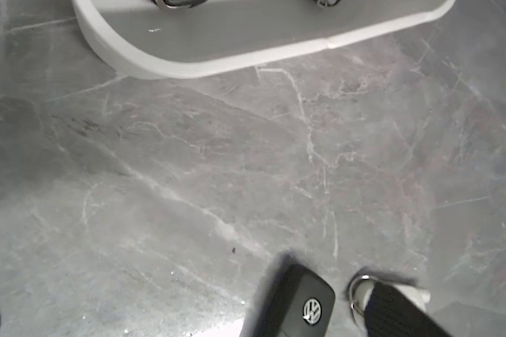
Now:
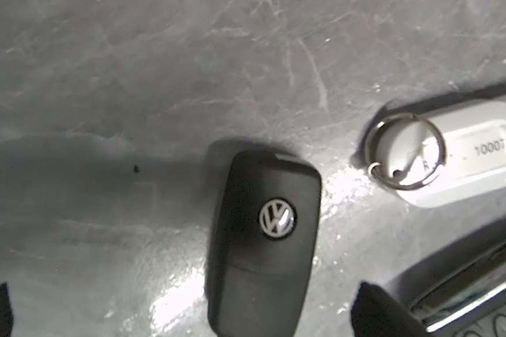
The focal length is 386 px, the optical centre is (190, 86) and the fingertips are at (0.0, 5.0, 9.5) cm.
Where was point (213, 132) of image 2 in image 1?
[279, 246]
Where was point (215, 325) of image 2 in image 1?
out of view
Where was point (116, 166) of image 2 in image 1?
[223, 244]
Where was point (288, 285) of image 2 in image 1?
out of view
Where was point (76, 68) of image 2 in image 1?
[223, 173]
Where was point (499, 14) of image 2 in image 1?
[416, 242]
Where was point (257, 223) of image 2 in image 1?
[302, 310]
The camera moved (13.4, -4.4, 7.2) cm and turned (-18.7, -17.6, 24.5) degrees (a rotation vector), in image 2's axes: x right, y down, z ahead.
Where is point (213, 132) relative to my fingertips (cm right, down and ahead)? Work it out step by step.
Match in image 1: (279, 246)
Lens distortion: small
With the camera's turn undone = (279, 246) rotated by (18.7, 17.6, -24.5) degrees = (444, 46)
Shift in x = 444 - 213 = 231 px
Pixels from centre = 444 - 190 = 254 px
Depth = (focal length * move right - pixels from centre * move ahead) / shift = (386 * 13.4 - 254 * 7.2) / 231 = (5172.4 - 1828.8) / 231 = 3343.6 / 231 = 14.5 cm
Right of the camera = (x - centre x) * depth / focal length = (213 - 190) * 14.5 / 386 = 0.9 cm
Down from the camera = (y - centre y) * depth / focal length = (132 - 86) * 14.5 / 386 = 1.7 cm
From the fingertips = (right, down, depth) - fingertips = (0.9, 1.7, 14.5) - (0.0, 5.0, 9.5) = (0.9, -3.3, 5.0) cm
Between the fingers? no
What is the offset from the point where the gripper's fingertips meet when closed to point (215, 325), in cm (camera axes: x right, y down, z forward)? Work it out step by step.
Match in image 1: out of view, so can't triangulate
Estimated depth: about 13.3 cm
Right of the camera: about 0.9 cm
Down from the camera: about 7.8 cm
From the fingertips = (right, down, depth) - fingertips = (0.9, 7.8, 13.3) - (0.0, 5.0, 9.5) = (0.9, 2.8, 3.8) cm
Between the fingers? no
